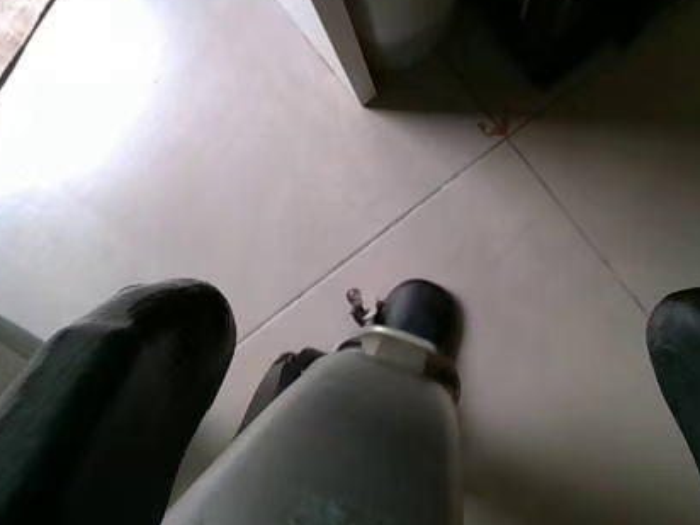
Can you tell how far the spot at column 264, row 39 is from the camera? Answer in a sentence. The spot at column 264, row 39 has a depth from the camera of 656 millimeters.
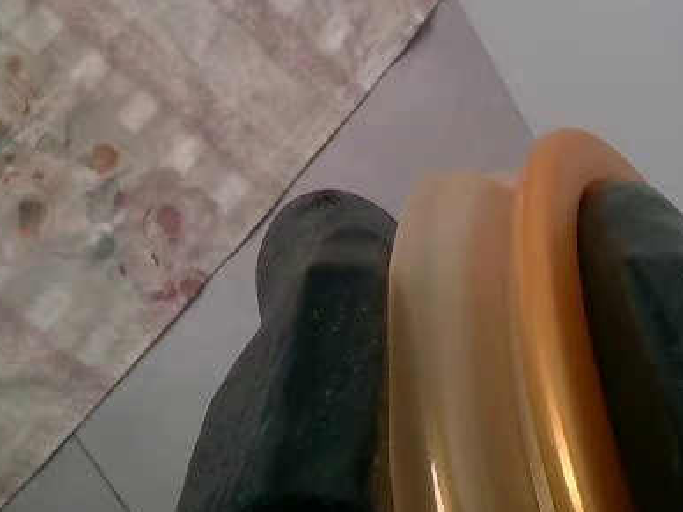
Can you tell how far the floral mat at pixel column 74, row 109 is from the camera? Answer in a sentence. The floral mat at pixel column 74, row 109 has a depth from the camera of 626 millimeters.
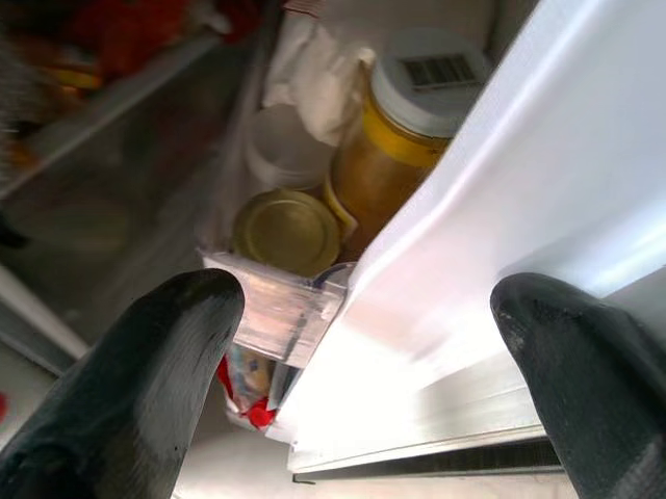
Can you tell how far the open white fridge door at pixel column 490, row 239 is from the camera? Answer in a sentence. The open white fridge door at pixel column 490, row 239 has a depth from the camera of 90 millimeters.
